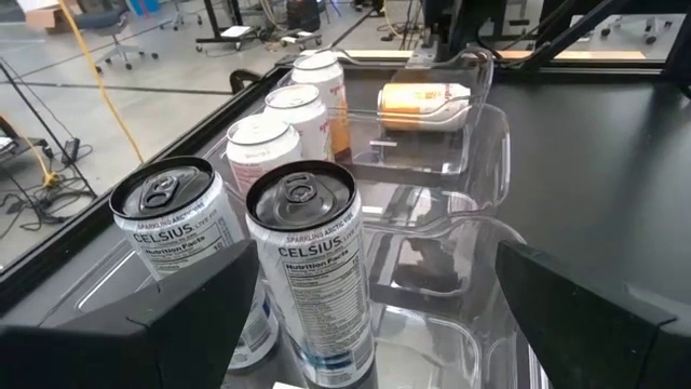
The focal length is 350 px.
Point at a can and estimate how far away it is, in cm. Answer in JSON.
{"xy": [303, 216], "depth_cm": 15.7}
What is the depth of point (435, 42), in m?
0.649
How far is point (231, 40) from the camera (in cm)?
422.1
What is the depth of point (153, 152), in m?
2.441
